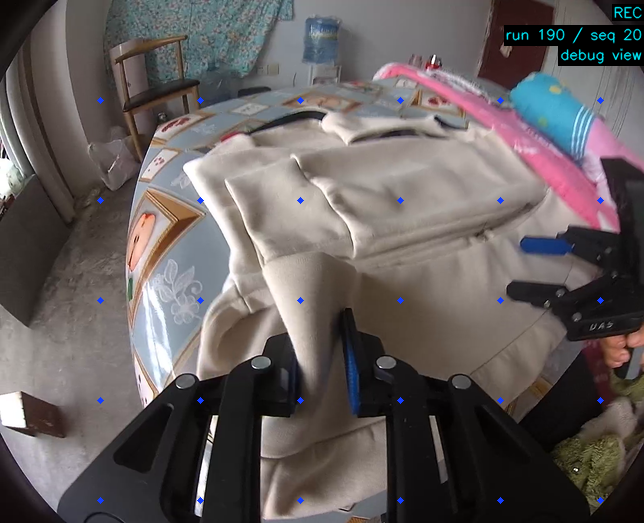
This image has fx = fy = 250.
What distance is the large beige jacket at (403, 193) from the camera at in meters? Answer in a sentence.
The distance from the camera to the large beige jacket at (403, 193) is 0.222 metres.
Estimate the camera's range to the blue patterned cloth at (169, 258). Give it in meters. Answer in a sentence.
In this image, the depth of the blue patterned cloth at (169, 258) is roughly 0.174 metres.
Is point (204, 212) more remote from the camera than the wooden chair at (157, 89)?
no
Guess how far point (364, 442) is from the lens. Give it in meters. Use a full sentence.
The distance between the camera and point (364, 442) comes out to 0.095 metres.
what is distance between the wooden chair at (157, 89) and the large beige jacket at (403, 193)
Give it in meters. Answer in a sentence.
The vector from the wooden chair at (157, 89) to the large beige jacket at (403, 193) has a length of 1.410 metres.
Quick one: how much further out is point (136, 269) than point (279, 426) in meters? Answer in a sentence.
Point (136, 269) sits deeper in the scene than point (279, 426), by 0.096 metres.
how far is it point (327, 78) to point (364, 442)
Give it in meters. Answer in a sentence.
The segment joining point (327, 78) and point (364, 442) has a length of 1.974 metres.
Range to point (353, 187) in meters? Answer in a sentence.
The estimated depth of point (353, 187) from the camera is 0.207 metres.
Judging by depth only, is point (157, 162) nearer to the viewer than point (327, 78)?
yes
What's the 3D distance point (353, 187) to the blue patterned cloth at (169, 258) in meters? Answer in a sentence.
The 3D distance between point (353, 187) and the blue patterned cloth at (169, 258) comes to 0.167 metres.
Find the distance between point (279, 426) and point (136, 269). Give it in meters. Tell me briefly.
Straight-line distance, point (279, 426) to point (136, 269): 0.192 metres.
